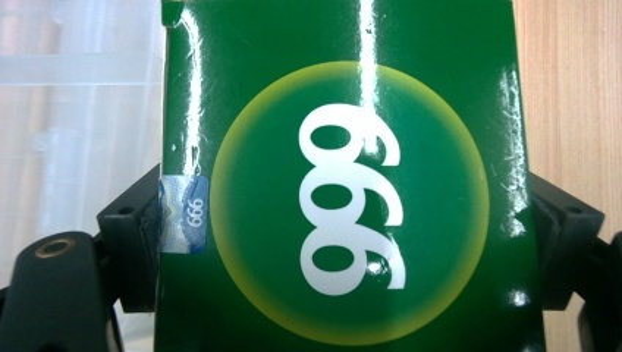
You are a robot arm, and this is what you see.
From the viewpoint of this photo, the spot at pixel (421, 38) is 7.4 centimetres away.
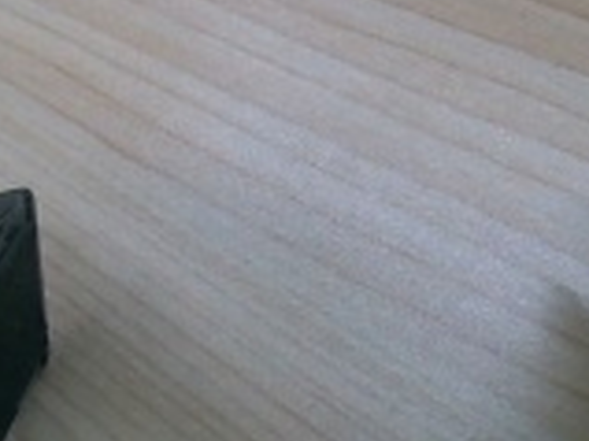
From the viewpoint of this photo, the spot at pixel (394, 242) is 11.3 centimetres away.
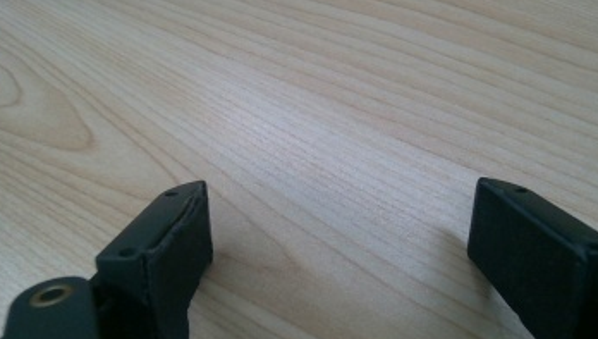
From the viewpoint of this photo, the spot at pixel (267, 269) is 10.4 centimetres away.
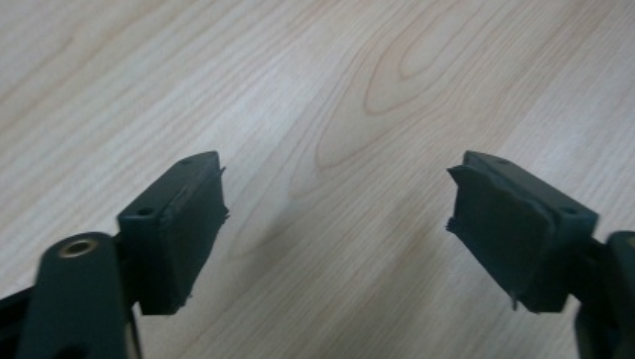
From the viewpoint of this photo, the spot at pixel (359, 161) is 12.6 centimetres away.
